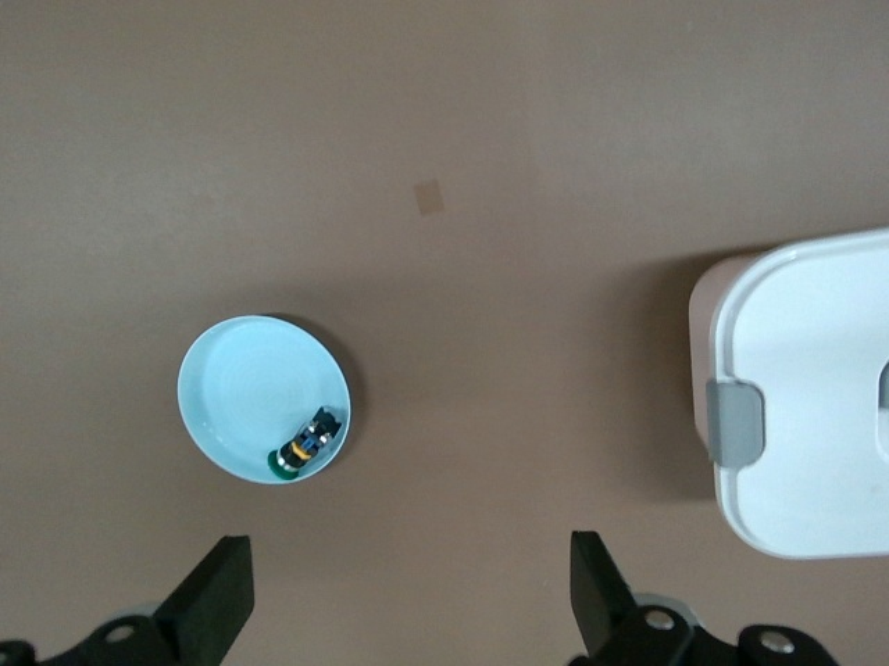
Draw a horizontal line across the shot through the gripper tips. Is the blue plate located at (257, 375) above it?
yes
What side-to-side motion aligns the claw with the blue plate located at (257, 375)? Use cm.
left: 19.1 centimetres
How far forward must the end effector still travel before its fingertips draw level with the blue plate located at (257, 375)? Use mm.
401 millimetres
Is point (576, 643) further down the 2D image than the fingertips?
yes
